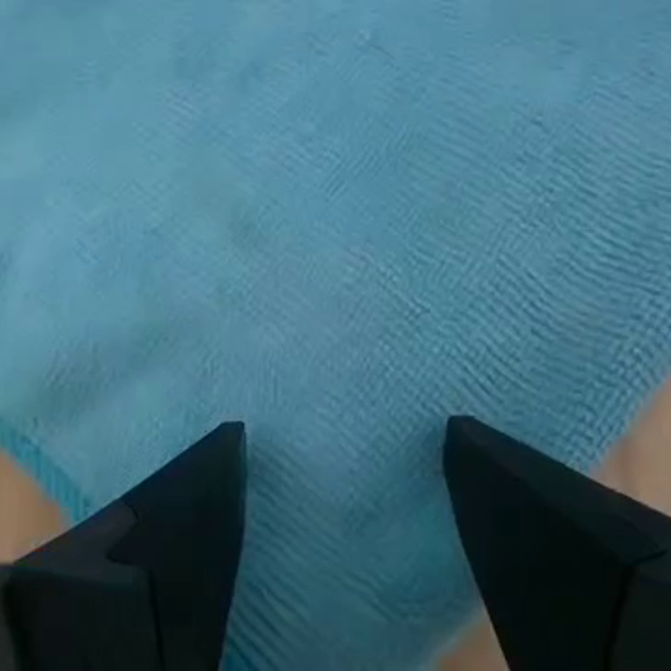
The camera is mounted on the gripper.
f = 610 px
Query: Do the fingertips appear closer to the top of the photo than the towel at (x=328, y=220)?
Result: No.
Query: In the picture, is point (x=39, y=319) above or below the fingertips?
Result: In the picture, point (x=39, y=319) is above the fingertips.
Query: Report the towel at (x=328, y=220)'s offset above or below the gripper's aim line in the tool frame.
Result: You'd move 4 cm up.
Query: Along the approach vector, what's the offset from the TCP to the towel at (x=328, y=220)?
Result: Estimated 3 cm.
